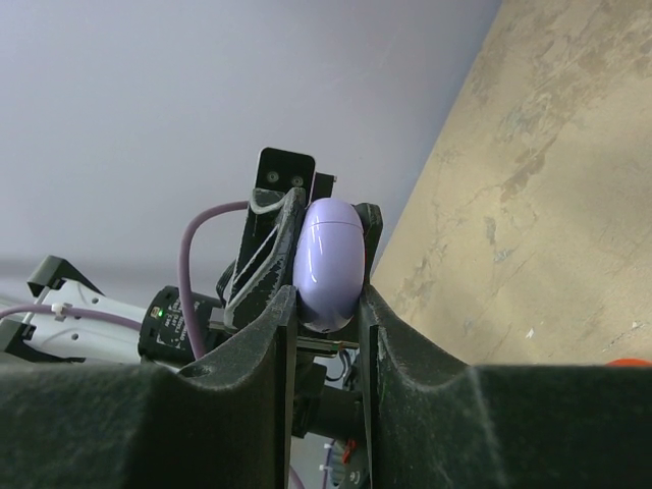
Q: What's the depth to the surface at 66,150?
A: 26.5 in
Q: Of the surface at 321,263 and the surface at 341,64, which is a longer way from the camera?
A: the surface at 341,64
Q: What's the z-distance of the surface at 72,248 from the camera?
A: 29.5 in
